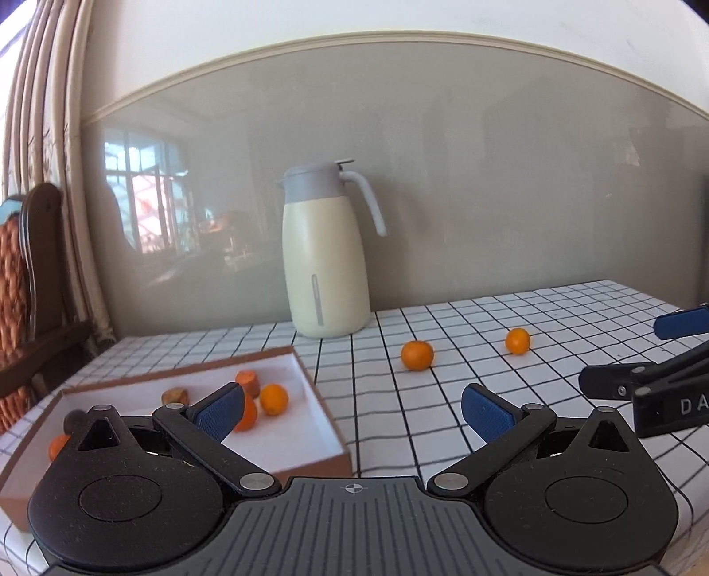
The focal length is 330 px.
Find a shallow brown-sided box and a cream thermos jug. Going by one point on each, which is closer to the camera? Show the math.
Shallow brown-sided box: pixel (296, 442), depth ≈ 28.1 cm
Cream thermos jug: pixel (323, 253), depth ≈ 48.7 cm
Comparison: 28.1 < 48.7
Answer: shallow brown-sided box
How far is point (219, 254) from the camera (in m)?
0.625
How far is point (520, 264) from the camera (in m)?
0.635
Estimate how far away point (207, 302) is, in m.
0.650
